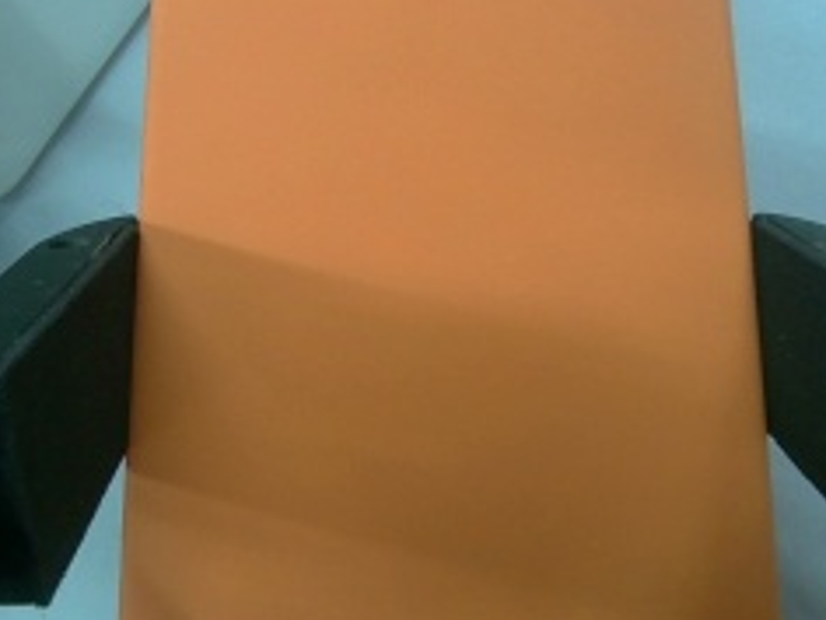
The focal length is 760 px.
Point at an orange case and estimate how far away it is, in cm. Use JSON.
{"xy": [446, 488], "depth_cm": 8.5}
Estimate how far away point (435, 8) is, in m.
0.089
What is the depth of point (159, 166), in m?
0.086
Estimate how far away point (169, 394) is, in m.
0.085
